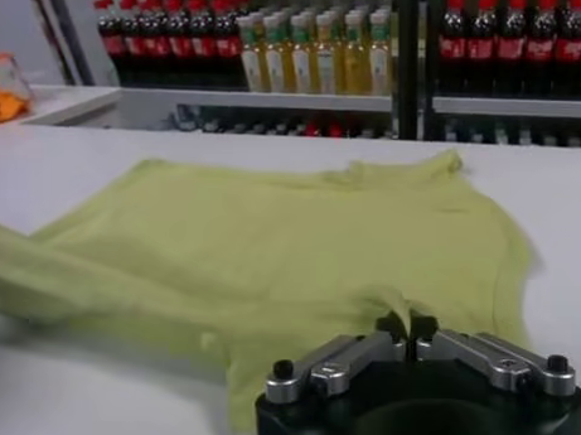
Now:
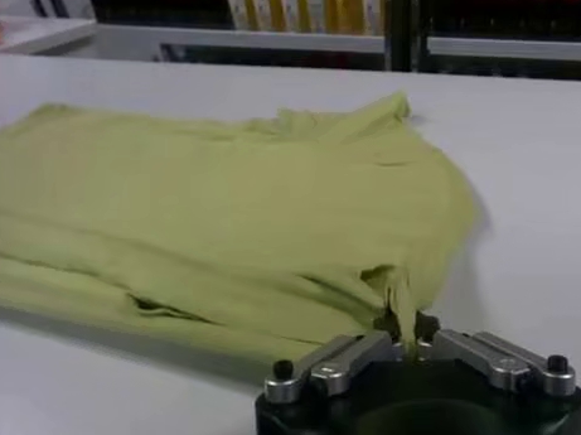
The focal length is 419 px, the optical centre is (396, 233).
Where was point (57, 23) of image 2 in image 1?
[85, 91]
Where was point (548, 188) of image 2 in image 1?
[559, 263]
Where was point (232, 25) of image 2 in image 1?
[246, 87]
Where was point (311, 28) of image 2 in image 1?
[322, 89]
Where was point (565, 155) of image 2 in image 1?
[573, 227]
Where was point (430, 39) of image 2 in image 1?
[435, 99]
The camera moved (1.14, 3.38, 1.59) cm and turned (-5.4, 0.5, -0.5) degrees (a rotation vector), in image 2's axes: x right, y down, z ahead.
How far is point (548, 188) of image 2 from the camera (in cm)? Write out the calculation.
Same point in image 1: (559, 263)
Lens distortion: small
Without the rotation = (559, 263) rotated by (5.4, -0.5, 0.5) degrees = (554, 225)
Parallax in y = 225 - 188 = 37 px
Pixels from centre = 225 - 233 = -8 px
Depth = (focal length · move down - pixels from centre · move ahead) / parallax = (419 · 3.38 - (-8) · 1.59) / 37 = (1416.22 - (-12.72)) / 37 = 1428.94 / 37 = 38.6 cm
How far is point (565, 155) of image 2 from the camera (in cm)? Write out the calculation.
Same point in image 1: (573, 227)
Lens distortion: small
Without the rotation = (573, 227) rotated by (5.4, -0.5, 0.5) degrees = (570, 189)
Parallax in y = 189 - 155 = 34 px
Pixels from centre = 189 - 233 = -44 px
Depth = (focal length · move down - pixels from centre · move ahead) / parallax = (419 · 3.38 - (-44) · 1.59) / 34 = (1416.22 - (-69.96)) / 34 = 1486.18 / 34 = 43.7 cm
